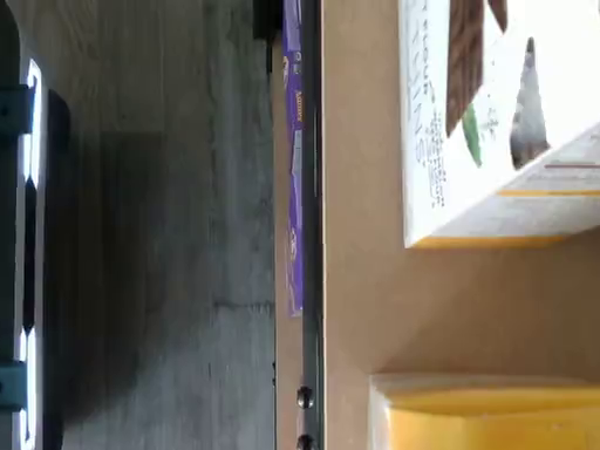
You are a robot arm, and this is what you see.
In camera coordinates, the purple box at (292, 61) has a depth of 0.717m.
